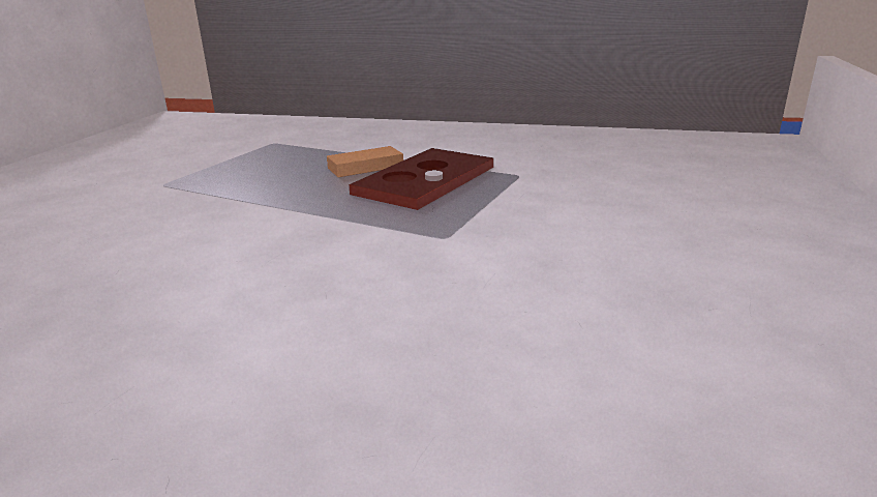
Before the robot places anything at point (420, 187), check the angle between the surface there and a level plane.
About 0 deg.
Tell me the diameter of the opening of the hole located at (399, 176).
About 4.4 cm.
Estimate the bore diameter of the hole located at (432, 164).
About 4.2 cm.
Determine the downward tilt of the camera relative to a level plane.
About 25 deg.
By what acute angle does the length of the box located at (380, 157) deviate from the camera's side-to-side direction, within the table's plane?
About 27 deg.
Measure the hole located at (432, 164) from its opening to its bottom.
About 1.0 cm.
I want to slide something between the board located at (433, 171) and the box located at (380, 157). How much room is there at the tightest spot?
About 0.9 cm.
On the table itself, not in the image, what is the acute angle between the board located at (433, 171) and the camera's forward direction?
About 34 deg.
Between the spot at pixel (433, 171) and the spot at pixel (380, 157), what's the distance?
About 10.1 cm.
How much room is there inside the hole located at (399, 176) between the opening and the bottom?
About 0.5 cm.
